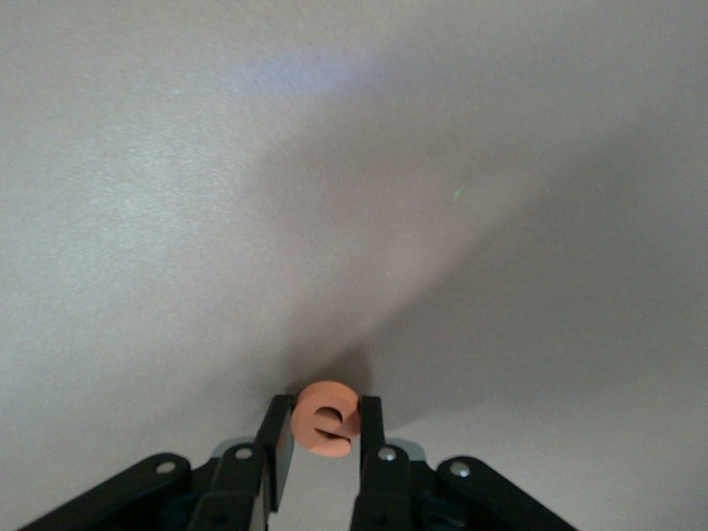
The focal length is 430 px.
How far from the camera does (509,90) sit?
13.8 centimetres

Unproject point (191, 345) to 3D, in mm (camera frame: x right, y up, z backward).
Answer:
(-61, -29, -158)

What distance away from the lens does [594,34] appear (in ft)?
0.439

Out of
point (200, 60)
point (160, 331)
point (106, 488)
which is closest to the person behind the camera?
point (106, 488)

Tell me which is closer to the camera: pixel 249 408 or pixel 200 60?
pixel 200 60

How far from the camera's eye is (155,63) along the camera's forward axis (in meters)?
0.135

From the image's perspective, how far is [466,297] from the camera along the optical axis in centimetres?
15.5

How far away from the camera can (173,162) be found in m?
0.142

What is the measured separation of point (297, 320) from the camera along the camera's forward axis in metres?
0.156

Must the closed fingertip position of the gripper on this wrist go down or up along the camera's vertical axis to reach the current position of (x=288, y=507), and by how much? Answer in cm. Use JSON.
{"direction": "down", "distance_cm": 4.0}

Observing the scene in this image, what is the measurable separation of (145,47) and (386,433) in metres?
0.160

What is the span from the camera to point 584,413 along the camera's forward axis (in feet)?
0.549

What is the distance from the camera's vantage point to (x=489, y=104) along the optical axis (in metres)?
0.139

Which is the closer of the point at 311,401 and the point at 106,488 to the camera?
the point at 106,488

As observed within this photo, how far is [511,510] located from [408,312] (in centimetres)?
7.4

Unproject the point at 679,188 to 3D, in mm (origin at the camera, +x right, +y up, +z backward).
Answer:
(111, 27, -146)

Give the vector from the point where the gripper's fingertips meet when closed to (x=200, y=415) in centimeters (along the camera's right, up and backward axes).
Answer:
(-5.0, 0.2, -0.2)

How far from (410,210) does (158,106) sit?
90mm

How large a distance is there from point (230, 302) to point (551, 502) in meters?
0.155

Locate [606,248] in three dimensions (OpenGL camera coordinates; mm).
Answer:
(89, 7, -151)

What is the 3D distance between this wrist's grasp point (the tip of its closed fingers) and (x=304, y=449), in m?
0.017

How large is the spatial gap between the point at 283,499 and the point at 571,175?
0.167 meters

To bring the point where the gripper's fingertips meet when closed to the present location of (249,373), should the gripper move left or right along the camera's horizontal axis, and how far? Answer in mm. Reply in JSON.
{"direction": "left", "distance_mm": 30}

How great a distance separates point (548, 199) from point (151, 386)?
0.527 ft

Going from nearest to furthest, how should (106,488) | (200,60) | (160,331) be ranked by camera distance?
1. (106,488)
2. (200,60)
3. (160,331)

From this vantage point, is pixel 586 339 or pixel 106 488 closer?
pixel 106 488

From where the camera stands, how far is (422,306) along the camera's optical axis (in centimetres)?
15.5
